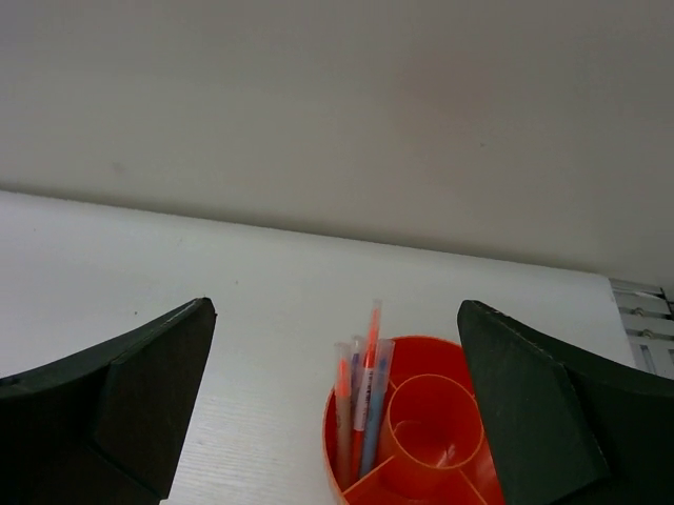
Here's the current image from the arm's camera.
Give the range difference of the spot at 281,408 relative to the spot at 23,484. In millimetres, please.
Approx. 324 millimetres
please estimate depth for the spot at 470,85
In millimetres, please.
Approx. 366 millimetres
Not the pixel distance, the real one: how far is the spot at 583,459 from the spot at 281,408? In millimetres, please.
Approx. 348 millimetres
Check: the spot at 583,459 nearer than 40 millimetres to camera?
No
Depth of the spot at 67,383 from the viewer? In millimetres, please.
Approx. 74 millimetres
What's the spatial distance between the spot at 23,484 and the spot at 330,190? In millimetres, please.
Approx. 438 millimetres
